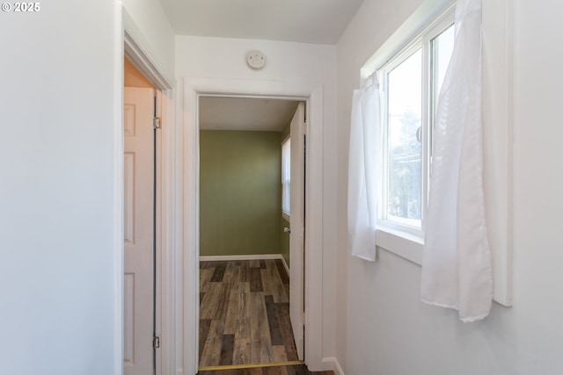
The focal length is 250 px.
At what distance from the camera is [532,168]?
600 mm

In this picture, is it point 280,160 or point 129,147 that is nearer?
point 129,147

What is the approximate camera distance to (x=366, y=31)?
1.42m

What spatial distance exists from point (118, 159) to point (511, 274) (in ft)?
4.26

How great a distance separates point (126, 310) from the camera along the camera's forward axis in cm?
162

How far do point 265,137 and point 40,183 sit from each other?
4170 mm

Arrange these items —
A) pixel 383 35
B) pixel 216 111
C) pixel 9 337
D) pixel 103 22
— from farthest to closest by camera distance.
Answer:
pixel 216 111
pixel 383 35
pixel 103 22
pixel 9 337

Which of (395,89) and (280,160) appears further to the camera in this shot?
(280,160)

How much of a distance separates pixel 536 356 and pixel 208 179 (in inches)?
176

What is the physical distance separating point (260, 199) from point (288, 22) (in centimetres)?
334

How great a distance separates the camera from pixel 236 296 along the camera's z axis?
3148 mm

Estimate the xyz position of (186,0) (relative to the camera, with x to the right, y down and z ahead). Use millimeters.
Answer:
(-538, -1057, 1430)

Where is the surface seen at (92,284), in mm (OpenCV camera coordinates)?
(-623, 322, 837)

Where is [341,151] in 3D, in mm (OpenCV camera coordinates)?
(422, -252, 1773)

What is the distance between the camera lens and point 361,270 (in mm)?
1489

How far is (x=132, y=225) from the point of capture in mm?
1630

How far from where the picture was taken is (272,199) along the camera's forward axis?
4688 millimetres

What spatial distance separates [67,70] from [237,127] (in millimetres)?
3808

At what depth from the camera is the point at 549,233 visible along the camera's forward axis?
569 mm

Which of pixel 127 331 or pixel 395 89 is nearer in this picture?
pixel 395 89

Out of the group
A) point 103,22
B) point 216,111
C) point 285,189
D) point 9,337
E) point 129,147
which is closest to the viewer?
point 9,337

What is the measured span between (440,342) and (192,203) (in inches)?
60.5

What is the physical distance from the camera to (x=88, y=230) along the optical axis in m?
0.82
